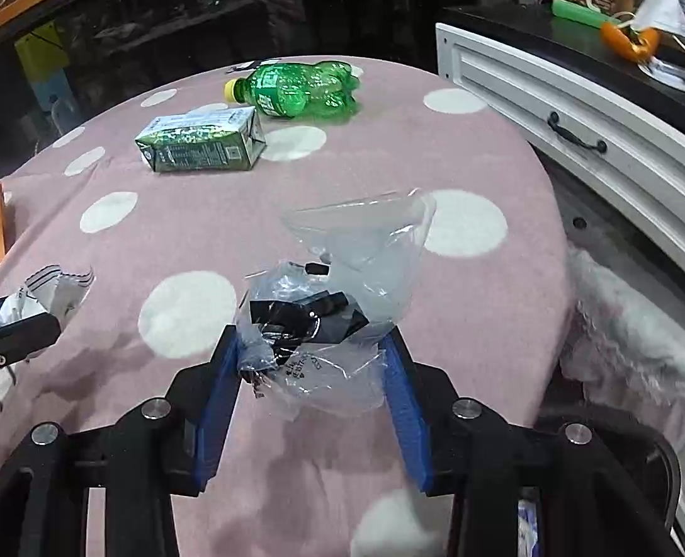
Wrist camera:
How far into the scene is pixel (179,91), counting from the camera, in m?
0.562 m

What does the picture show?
A black gripper with blue pads holds crumpled clear plastic above a pink polka-dot tablecloth, with a green bottle and a green carton lying on the table beyond it.

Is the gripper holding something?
Yes, it is holding a crumpled clear plastic bag or wrapper.

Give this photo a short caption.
Gripper picking up plastic trash from a polka-dot table

